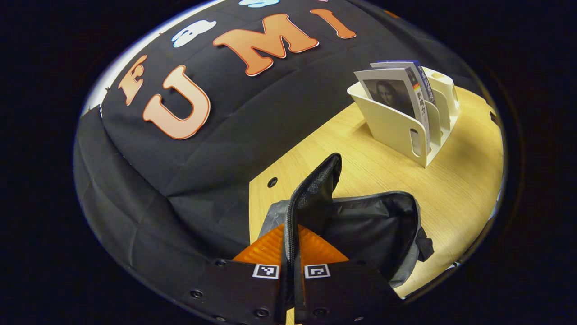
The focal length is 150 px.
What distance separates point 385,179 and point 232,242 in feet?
3.04

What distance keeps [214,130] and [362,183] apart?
1.995 ft

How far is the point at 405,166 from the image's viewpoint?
0.927ft

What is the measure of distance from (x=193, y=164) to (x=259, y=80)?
548 mm

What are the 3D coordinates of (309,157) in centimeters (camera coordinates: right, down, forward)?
(8.9, -4.0, 58.1)

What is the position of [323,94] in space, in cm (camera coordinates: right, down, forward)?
(17.0, -38.3, 58.6)

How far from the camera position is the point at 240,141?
0.63 meters

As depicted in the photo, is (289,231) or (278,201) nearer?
(289,231)

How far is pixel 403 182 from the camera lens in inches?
10.38

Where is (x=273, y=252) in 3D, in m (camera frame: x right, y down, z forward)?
(-0.010, 0.070, 0.087)

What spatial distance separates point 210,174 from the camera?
2.237 feet

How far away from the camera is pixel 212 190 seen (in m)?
0.74

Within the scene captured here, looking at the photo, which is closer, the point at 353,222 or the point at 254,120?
the point at 353,222

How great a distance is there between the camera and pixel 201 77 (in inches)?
15.70

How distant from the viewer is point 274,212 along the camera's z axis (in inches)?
17.19

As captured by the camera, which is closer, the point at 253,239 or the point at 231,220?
the point at 253,239

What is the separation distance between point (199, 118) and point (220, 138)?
14.7 centimetres

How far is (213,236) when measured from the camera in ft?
2.41

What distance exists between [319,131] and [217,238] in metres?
0.94

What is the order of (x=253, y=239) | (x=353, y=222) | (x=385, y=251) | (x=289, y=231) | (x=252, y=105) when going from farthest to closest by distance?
(x=252, y=105) → (x=253, y=239) → (x=353, y=222) → (x=385, y=251) → (x=289, y=231)

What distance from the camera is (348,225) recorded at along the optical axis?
0.28 m

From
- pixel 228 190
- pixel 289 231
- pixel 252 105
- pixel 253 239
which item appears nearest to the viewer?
pixel 289 231

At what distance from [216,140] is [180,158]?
23.4cm
